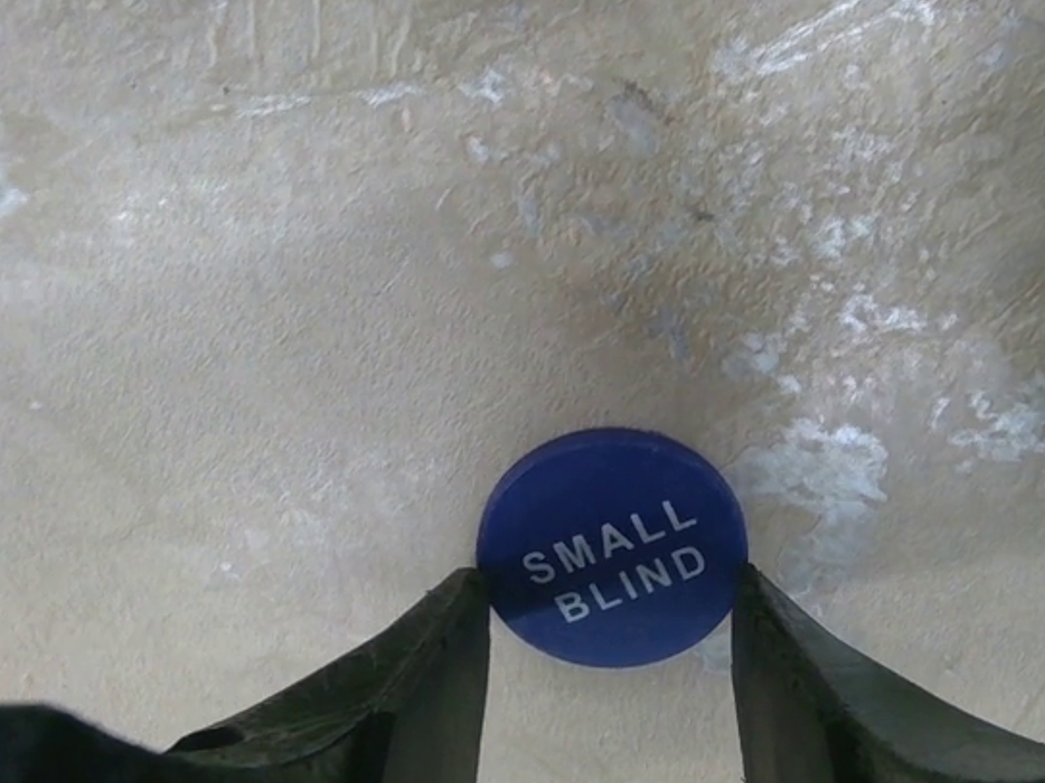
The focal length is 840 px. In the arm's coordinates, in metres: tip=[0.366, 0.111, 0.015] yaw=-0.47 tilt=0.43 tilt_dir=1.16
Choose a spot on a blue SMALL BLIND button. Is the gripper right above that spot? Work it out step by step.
Blue SMALL BLIND button: pixel (612, 529)
Spot straight below the gripper: (614, 597)
Gap right in the picture ≈ -0.001 m
Gap up in the picture ≈ 0.014 m
Picture right, in the arm's axes = (cos(yaw), sin(yaw)) = (cos(-0.47), sin(-0.47)) = (0.892, -0.453)
Picture up, in the arm's axes = (-sin(yaw), cos(yaw)) = (0.453, 0.892)
Move = gap right * picture right + gap up * picture up = -0.001 * (0.892, -0.453) + 0.014 * (0.453, 0.892) = (0.005, 0.013) m
Target = tip + move = (0.366, 0.111) + (0.005, 0.013) = (0.371, 0.124) m
Length of the move = sqrt(0.005^2 + 0.013^2) = 0.014 m
Lined up (within 0.02 m)? 0.014 < 0.02, so yes
